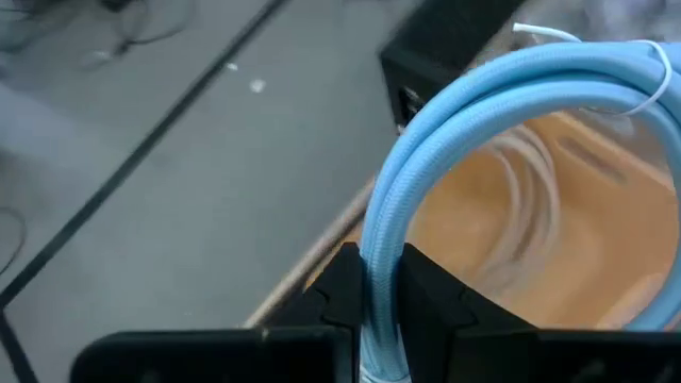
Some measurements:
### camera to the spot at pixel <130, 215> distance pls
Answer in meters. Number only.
1.382

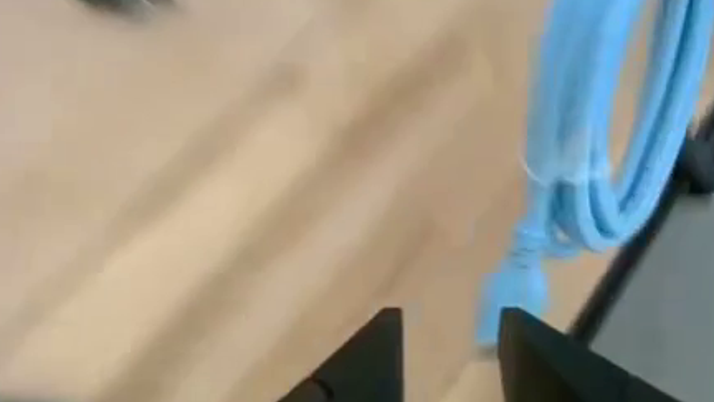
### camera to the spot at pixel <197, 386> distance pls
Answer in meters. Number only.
0.254

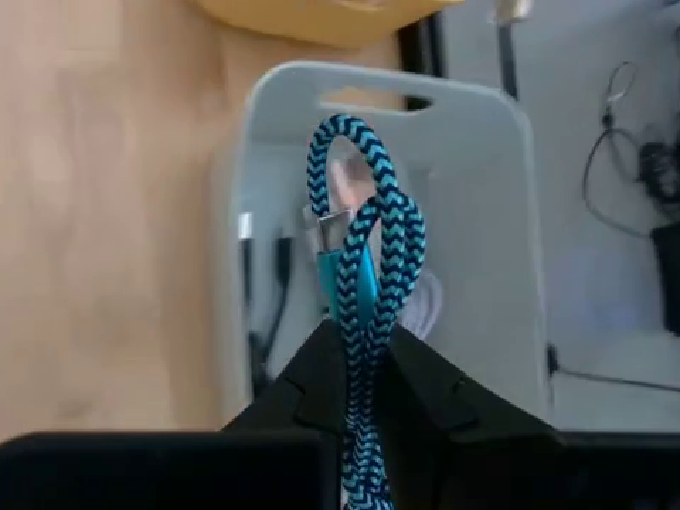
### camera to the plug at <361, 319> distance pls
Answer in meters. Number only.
0.094

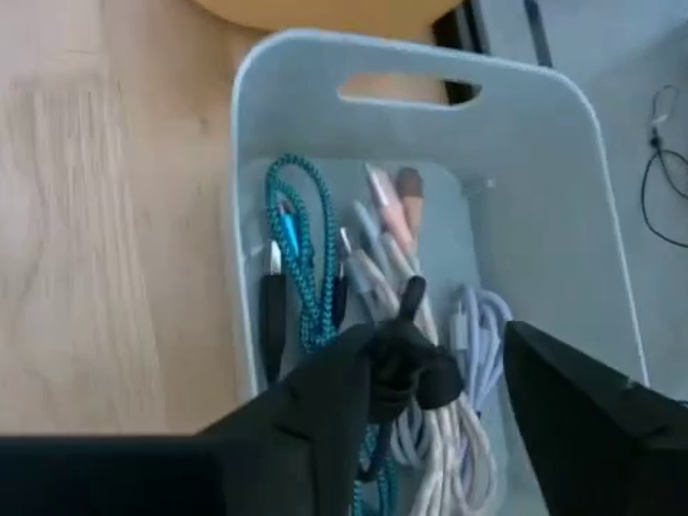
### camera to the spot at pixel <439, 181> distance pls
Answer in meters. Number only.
0.225

